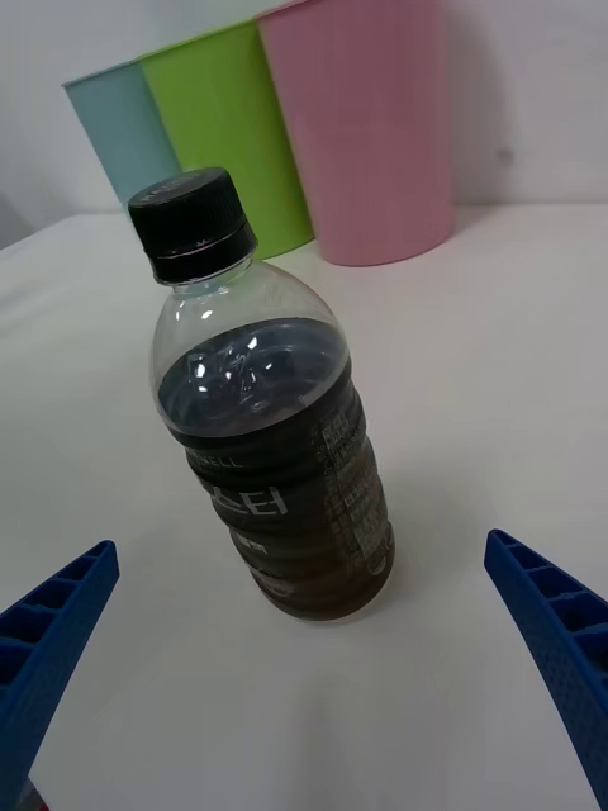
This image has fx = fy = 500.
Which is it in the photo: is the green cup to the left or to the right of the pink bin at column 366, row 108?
left
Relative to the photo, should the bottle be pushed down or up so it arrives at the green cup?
up
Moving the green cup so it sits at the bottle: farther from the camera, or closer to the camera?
closer
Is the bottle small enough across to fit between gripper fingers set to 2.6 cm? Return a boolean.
false
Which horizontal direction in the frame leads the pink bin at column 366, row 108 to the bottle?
left
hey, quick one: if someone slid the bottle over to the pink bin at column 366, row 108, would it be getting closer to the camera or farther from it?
farther
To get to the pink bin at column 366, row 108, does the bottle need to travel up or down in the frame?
up
